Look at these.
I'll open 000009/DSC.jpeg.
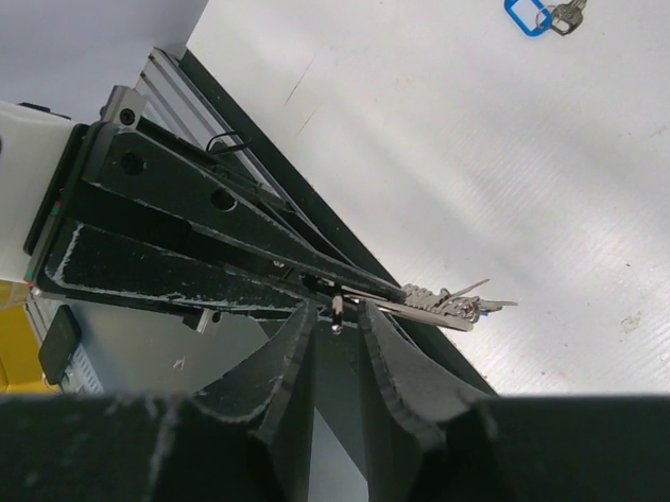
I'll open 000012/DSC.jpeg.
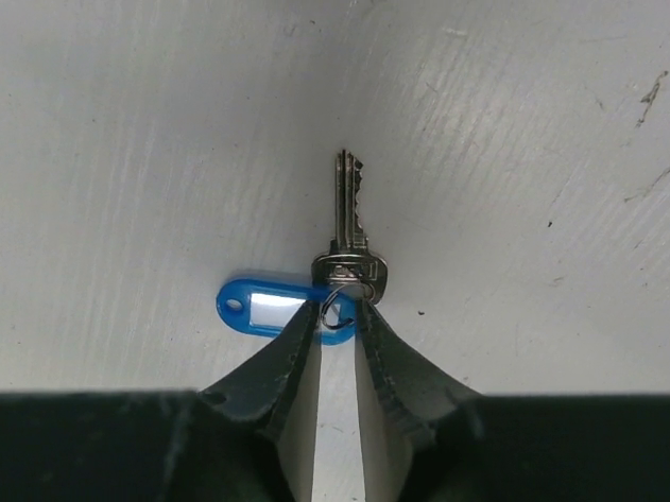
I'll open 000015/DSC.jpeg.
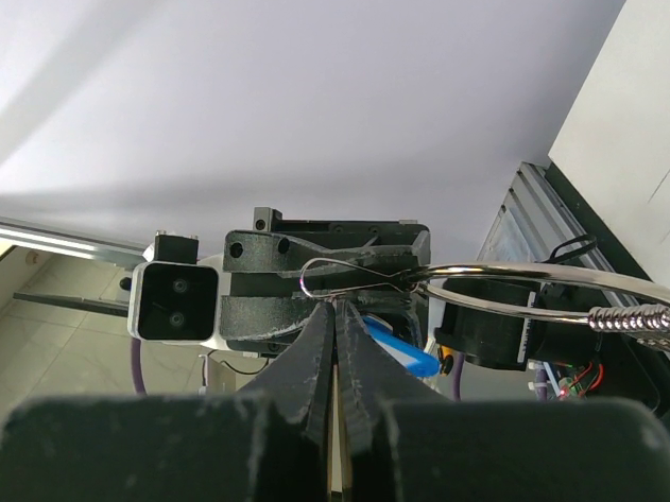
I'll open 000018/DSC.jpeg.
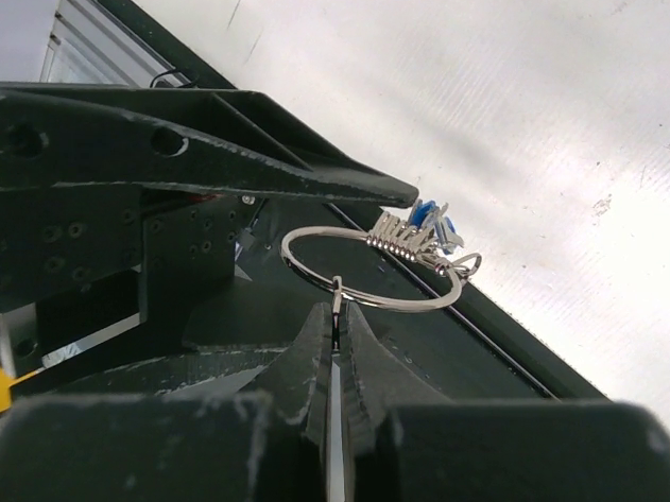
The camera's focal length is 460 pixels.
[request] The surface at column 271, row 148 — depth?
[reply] Somewhere near 16.0 cm.
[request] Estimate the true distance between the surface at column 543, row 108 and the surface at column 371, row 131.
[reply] Around 14.6 cm, point to point.
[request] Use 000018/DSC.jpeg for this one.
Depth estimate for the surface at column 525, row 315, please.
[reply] Somewhere near 38.7 cm.
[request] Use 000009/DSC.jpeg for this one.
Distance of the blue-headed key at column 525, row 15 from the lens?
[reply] Around 37.3 cm.
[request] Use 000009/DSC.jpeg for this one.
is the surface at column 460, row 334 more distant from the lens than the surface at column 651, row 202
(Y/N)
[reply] Y.
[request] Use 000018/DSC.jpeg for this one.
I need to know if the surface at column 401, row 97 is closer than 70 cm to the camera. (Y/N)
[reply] Y.
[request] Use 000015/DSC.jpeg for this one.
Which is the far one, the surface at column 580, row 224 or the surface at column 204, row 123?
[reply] The surface at column 204, row 123 is deeper.
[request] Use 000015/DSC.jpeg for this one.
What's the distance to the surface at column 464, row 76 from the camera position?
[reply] Looks like 59.7 cm.
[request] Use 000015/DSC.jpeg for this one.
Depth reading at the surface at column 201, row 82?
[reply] Somewhere near 62.4 cm.
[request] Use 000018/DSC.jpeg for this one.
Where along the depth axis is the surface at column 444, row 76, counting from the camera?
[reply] The surface at column 444, row 76 sits about 38.5 cm away.
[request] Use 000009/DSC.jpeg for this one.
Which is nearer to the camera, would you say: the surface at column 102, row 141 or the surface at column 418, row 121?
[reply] It's the surface at column 102, row 141.
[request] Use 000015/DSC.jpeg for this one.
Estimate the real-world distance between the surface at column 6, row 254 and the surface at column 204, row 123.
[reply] It's about 292.6 cm.
